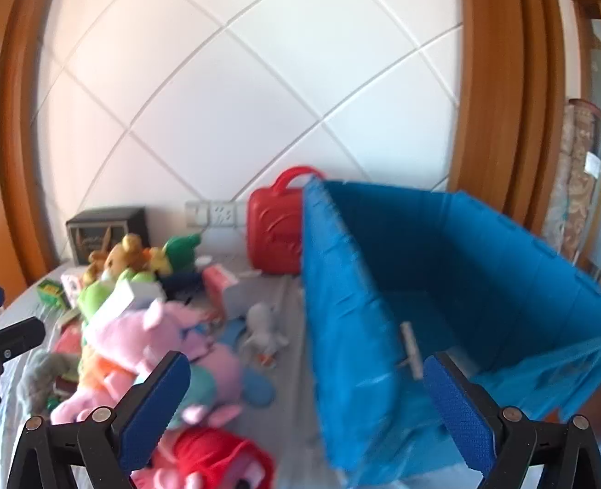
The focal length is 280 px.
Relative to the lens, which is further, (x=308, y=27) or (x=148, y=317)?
(x=308, y=27)

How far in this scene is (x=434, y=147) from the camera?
0.808 m

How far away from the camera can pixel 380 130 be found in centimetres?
77.7

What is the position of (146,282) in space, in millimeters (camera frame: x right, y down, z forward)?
(-220, 50, 361)

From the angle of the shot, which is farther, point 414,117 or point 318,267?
point 414,117

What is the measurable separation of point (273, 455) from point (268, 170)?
700 millimetres

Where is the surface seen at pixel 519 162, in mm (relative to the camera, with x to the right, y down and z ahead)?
(718, -292, 706)

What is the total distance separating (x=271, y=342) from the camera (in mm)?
499

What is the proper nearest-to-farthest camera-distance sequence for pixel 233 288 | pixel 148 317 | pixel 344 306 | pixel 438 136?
pixel 344 306, pixel 148 317, pixel 233 288, pixel 438 136

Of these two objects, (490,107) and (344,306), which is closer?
(344,306)

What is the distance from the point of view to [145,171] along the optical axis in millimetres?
748

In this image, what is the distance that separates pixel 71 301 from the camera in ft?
1.740

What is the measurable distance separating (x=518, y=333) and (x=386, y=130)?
65.1cm

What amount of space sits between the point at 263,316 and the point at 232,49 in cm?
70.0

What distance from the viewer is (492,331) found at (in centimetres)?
44.3

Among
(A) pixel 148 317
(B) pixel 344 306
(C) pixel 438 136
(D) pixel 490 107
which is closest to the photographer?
(B) pixel 344 306

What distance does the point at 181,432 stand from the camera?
25.4 cm

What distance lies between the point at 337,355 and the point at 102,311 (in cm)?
32.5

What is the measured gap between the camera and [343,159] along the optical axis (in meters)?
0.806

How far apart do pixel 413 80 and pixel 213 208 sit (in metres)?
0.721

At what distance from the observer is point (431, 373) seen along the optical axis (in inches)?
3.82

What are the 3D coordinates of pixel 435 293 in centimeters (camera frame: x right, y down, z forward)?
(35.3, 12.4, 67.6)

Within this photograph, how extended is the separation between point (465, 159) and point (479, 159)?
0.181 ft
